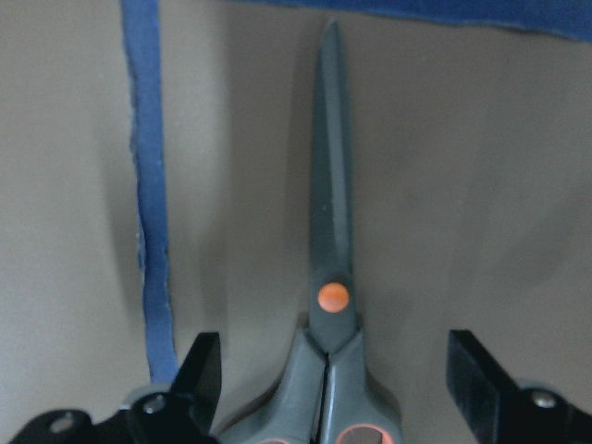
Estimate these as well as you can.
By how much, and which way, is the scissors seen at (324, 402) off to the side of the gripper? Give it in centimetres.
Approximately 0.3 centimetres to the left.
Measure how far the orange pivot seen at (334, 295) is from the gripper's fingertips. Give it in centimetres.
approx 3.9 centimetres
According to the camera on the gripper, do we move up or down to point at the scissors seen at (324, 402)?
Down from the camera's view.
